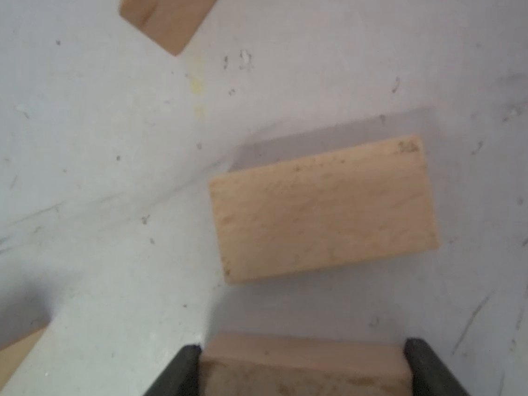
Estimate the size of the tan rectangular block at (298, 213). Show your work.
Real size ~ 5.9 cm
Edges: (216, 229), (430, 190)
Apparent size = sqrt((430 - 216)**2 + (229 - 190)**2) = 218 px
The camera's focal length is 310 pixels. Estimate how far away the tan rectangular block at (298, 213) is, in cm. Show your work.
Distance from the camera = focal length * real size / apparent size = 310 * 5.9 / 218 = 8.4 cm
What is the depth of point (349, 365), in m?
0.087
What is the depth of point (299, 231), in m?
0.086
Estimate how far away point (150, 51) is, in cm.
10.3
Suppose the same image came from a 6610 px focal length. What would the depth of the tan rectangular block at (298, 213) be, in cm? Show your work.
Distance from the camera = focal length * real size / apparent size = 6610 * 5.9 / 218 = 178.9 cm
